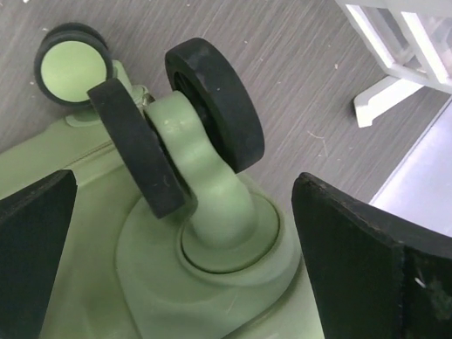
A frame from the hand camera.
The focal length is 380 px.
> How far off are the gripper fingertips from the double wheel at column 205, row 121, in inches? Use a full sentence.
From the end effector fingertips to the double wheel at column 205, row 121 it is 1.1 inches.
